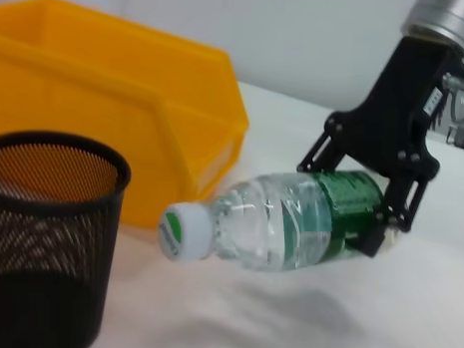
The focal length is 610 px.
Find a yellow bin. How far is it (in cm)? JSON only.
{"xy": [51, 64], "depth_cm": 43.1}
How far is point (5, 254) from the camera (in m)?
0.30
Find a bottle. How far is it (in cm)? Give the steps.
Position in the image: (284, 221)
Endpoints: (271, 175), (274, 270)
Span in the image = sqrt((274 - 271)**2 + (270 - 175)**2) = 95 px
Actual span ~ 5.5 cm
Distance = focal length * actual span / span in the image = 610 * 5.5 / 95 = 35.3 cm
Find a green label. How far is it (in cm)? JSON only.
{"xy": [353, 194], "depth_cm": 38.0}
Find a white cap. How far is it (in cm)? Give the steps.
Position in the image: (187, 224)
Endpoints: (186, 203), (186, 260)
Span in the image = 260 - 203 = 57 px
Actual span ~ 3.0 cm
Distance = focal length * actual span / span in the image = 610 * 3.0 / 57 = 32.1 cm
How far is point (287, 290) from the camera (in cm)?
44.5
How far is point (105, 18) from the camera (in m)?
0.56
